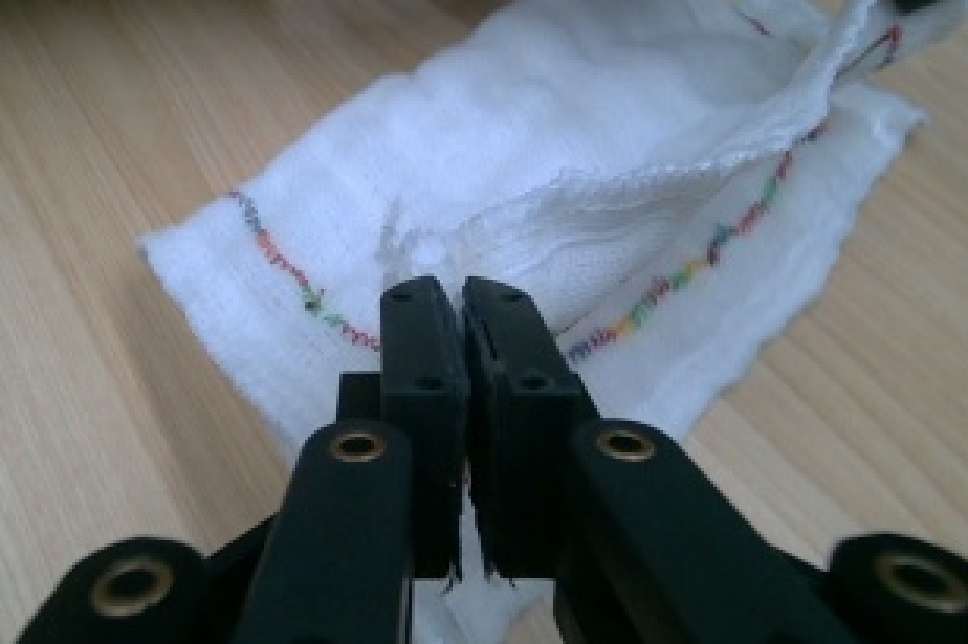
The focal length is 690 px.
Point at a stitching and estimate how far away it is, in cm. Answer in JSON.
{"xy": [309, 293], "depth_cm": 17.6}
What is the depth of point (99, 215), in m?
0.191
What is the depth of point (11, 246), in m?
0.182
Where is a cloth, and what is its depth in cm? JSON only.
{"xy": [542, 139], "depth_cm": 21.0}
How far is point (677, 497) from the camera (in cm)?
6.1
